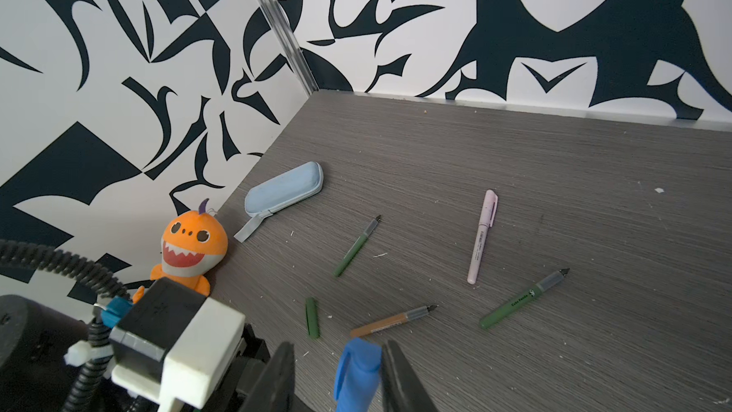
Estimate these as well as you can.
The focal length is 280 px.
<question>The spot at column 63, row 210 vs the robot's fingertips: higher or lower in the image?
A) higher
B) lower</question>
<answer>A</answer>
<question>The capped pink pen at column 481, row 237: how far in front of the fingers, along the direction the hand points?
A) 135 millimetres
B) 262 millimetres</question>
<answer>B</answer>
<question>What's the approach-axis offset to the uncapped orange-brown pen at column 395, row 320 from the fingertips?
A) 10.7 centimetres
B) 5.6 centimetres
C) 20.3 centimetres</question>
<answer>C</answer>
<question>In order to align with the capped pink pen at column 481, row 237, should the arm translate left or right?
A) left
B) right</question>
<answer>B</answer>
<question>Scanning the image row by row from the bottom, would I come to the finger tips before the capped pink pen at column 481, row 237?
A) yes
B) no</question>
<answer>A</answer>
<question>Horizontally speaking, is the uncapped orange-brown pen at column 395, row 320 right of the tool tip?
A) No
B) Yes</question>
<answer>B</answer>
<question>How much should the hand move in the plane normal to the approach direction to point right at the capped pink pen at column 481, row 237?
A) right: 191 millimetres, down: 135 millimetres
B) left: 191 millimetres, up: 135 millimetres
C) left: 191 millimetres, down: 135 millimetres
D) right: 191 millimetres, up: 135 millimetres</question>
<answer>A</answer>
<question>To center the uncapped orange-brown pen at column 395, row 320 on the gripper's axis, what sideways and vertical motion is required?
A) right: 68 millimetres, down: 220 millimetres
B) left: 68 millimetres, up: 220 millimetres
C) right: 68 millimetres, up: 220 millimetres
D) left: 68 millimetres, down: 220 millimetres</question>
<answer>A</answer>
